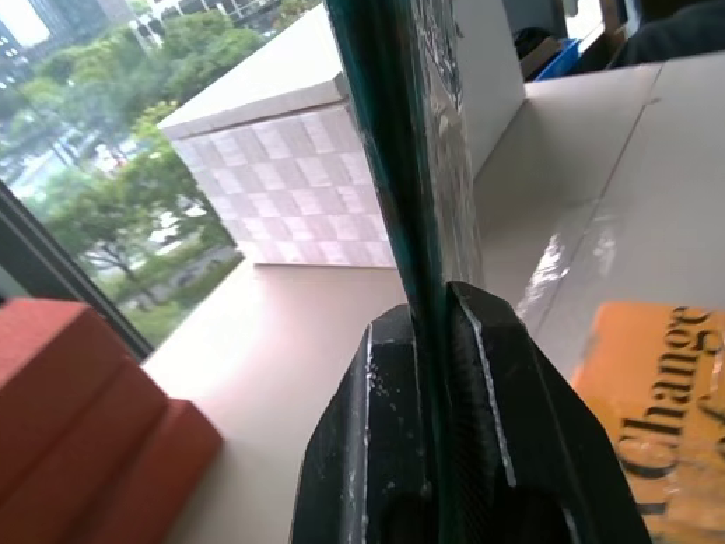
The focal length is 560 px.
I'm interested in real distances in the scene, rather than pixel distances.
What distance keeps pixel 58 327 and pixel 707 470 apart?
346 millimetres

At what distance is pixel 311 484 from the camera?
0.199 feet

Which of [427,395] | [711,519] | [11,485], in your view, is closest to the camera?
[427,395]

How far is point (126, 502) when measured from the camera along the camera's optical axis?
0.339m

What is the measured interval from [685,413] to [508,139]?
35.7 centimetres

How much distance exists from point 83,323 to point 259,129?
0.227m

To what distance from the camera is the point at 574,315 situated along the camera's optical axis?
0.345 meters

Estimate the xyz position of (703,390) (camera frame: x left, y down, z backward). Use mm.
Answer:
(-165, 58, -257)

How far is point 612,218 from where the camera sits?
41.0 cm

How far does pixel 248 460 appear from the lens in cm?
37.8

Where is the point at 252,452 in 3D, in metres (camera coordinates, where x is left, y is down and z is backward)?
(0.076, 0.126, -0.383)

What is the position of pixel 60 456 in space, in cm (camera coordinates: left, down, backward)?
(17.5, 10.7, -32.1)

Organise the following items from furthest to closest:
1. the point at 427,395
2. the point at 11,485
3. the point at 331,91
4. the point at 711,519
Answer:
the point at 331,91, the point at 11,485, the point at 711,519, the point at 427,395

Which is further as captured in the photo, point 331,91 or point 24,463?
point 331,91

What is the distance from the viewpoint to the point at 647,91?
21.36 inches

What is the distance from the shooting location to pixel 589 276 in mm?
371

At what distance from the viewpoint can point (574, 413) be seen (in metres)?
0.064

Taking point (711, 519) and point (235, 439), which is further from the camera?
point (235, 439)

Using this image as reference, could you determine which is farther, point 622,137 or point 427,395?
point 622,137

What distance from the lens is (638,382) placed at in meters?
0.275

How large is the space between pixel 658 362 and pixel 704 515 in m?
0.083

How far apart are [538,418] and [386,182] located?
0.034 meters

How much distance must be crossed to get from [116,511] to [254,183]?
0.307m
